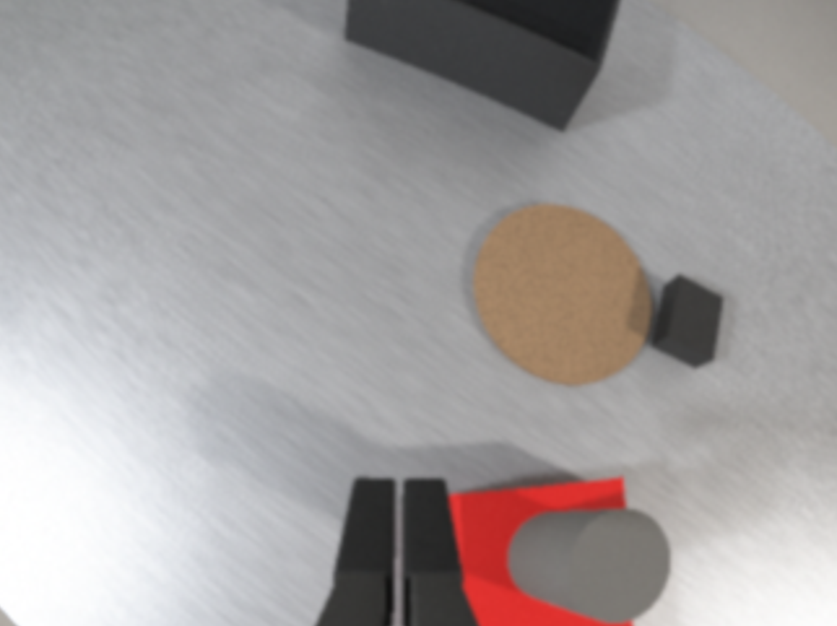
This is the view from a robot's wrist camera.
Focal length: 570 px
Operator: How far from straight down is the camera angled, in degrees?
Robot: 22
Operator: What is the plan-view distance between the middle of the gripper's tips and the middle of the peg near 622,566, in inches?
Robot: 3
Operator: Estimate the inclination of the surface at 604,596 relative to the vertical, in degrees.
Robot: 90
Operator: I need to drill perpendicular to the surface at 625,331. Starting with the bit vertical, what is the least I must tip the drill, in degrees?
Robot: 0
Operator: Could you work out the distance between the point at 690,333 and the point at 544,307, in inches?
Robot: 3
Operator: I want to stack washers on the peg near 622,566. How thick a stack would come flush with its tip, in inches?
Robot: 2
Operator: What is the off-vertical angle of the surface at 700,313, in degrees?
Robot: 90
